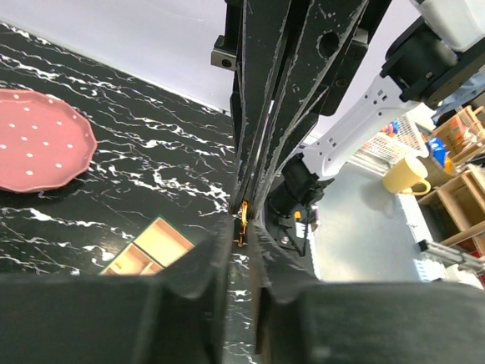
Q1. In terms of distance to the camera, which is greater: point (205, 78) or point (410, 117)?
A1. point (410, 117)

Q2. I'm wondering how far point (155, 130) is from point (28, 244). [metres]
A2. roughly 0.317 metres

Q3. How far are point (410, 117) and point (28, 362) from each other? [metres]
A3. roughly 1.289 metres

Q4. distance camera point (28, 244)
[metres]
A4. roughly 0.424 metres

